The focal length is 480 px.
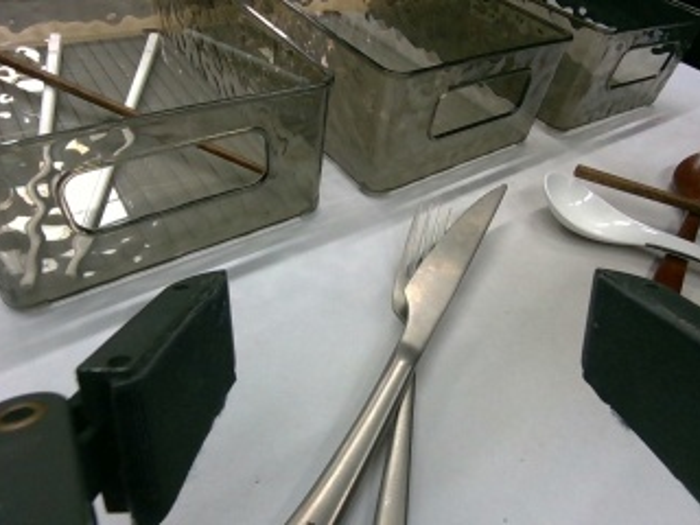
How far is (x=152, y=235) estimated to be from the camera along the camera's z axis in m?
0.212

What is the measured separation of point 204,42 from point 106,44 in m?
0.100

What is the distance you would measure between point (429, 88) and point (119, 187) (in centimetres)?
17.3

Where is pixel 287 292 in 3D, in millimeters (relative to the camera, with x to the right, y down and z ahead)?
(-29, 14, 225)

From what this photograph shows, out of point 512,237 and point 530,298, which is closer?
point 530,298

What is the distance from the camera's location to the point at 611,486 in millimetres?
175

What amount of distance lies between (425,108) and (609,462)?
186 mm

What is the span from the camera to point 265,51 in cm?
25.9

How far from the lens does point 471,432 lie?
18.6 cm

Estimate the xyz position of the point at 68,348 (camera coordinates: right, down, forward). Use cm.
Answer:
(-11.2, 3.5, 19.3)

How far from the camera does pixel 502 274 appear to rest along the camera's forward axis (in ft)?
0.816

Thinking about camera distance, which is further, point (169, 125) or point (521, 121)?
point (521, 121)

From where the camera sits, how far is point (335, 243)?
0.824ft

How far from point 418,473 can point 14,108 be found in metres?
0.317

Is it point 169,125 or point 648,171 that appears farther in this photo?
point 648,171

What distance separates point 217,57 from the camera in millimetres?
315

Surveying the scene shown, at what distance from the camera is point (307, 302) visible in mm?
222

